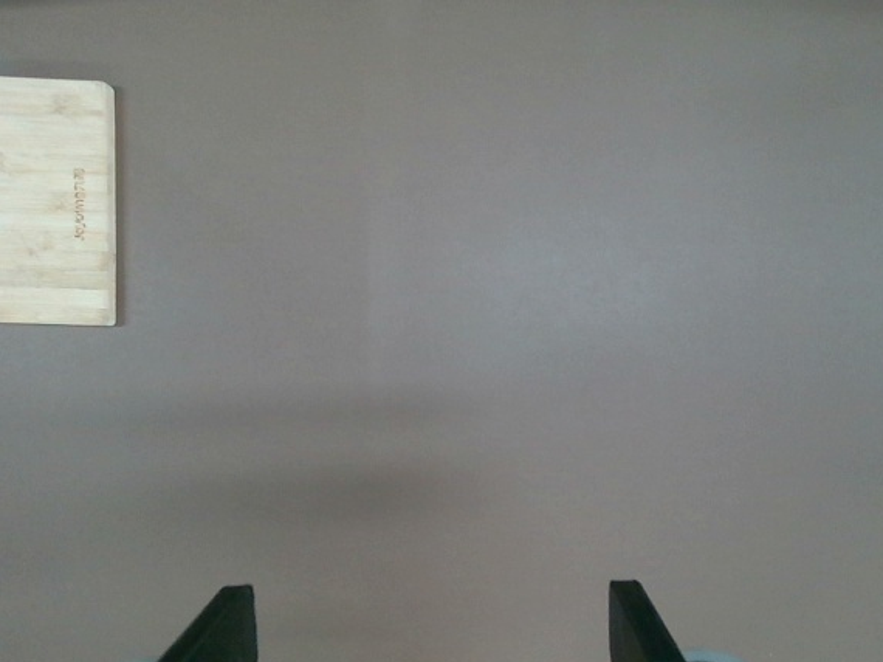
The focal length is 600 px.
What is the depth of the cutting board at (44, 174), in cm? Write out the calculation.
Physical size ≈ 23.7 cm
Edge pixels: (44, 79), (44, 323)
Size in pixels = 323 - 79 = 244 px
Distance from the camera = focal length * physical size / size in pixels = 600 * 23.7 / 244 = 58.3 cm
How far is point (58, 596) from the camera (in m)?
0.635
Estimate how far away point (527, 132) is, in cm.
60.2
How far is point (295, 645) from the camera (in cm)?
64.2
